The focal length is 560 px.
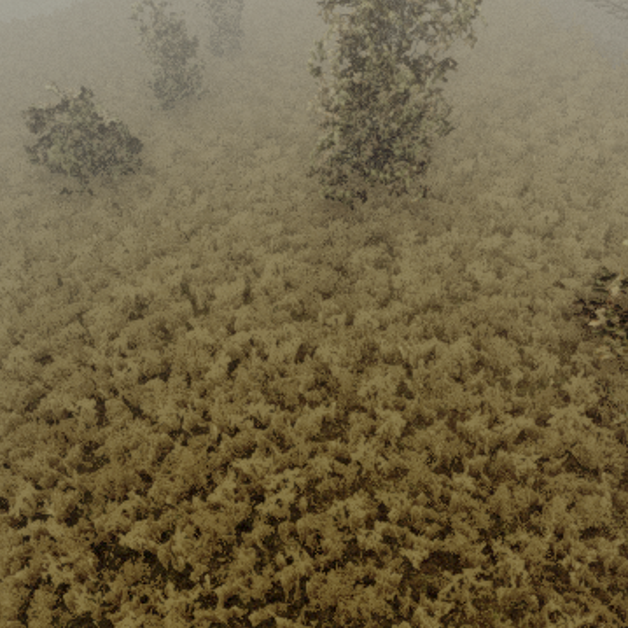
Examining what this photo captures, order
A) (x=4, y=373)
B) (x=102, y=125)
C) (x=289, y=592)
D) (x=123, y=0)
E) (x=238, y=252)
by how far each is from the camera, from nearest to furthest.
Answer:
(x=289, y=592)
(x=4, y=373)
(x=238, y=252)
(x=102, y=125)
(x=123, y=0)

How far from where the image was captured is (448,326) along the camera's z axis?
10.5 m

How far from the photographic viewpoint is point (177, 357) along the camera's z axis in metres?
10.8

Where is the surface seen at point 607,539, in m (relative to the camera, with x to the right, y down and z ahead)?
(3.82, 2.94, 7.26)

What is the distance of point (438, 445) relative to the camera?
858cm

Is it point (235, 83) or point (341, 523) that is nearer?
point (341, 523)

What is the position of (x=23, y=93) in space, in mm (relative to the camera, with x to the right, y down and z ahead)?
(-13884, -10515, 26830)

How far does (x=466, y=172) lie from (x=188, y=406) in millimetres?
9818

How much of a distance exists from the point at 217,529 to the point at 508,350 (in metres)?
5.63

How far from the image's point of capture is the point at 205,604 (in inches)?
300

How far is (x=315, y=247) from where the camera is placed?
1367cm

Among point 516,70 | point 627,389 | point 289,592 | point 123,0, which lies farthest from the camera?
point 123,0

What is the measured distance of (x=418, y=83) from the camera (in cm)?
1322

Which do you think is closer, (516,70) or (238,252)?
(238,252)

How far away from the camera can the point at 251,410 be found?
9.58 m

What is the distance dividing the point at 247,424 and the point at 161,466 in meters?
1.58

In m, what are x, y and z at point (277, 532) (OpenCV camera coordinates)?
(-0.55, 3.27, 8.30)

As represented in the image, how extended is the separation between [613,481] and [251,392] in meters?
5.89

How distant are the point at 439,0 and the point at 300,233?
582cm

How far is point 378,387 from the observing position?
9598 millimetres

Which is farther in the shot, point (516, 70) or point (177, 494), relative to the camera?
point (516, 70)

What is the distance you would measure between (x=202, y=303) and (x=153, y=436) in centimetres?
403

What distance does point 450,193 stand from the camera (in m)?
14.6
